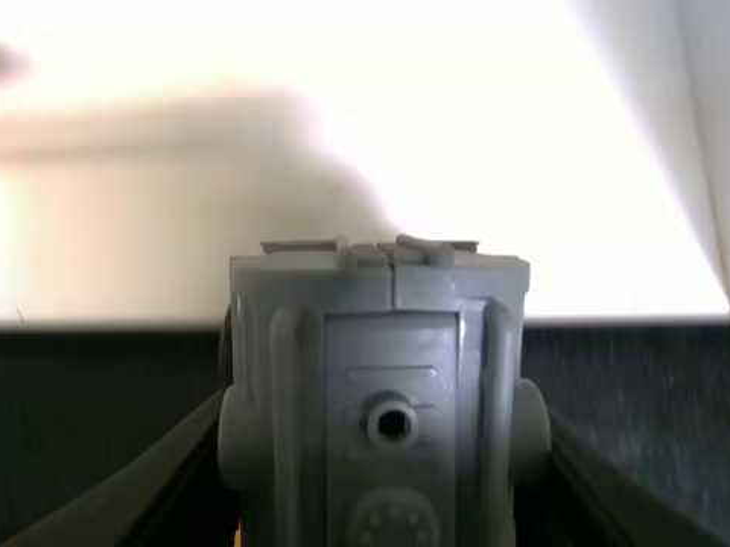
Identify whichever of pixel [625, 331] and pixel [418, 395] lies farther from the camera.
Pixel [625, 331].
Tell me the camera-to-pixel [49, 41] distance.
193 millimetres.
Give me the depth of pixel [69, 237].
175 millimetres.
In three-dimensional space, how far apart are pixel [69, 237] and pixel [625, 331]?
260 millimetres.
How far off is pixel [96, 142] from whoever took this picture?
183 millimetres.
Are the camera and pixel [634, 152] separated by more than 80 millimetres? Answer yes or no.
Yes.
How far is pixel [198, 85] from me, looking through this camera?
188 millimetres.
